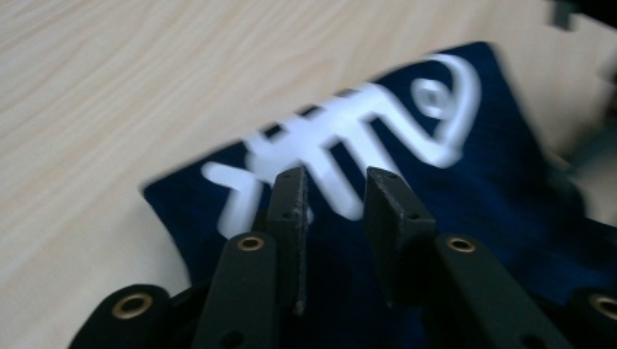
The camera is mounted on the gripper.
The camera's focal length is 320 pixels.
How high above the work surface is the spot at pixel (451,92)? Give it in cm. Its height is 4.9 centimeters.
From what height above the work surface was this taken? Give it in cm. The camera is at 16.2 centimeters.
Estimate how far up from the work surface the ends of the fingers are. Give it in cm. The tips are 6.0 centimeters up.
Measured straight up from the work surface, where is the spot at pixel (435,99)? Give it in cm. It's 4.8 centimeters up.
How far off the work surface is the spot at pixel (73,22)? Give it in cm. It's 0.0 centimeters up.
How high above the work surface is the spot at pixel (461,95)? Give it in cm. Its height is 4.8 centimeters.
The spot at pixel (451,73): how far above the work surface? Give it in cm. Its height is 5.1 centimeters.
